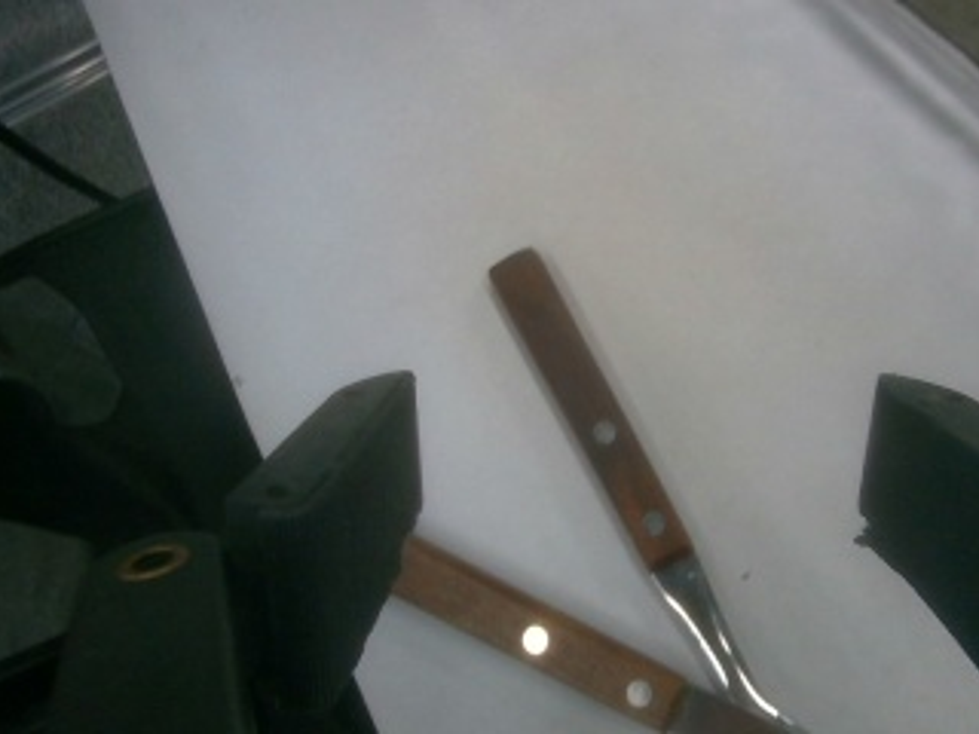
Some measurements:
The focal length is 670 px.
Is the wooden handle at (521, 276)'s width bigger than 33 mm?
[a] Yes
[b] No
b
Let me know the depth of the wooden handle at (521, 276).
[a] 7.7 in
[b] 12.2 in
a
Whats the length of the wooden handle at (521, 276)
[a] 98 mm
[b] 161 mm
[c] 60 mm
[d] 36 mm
a
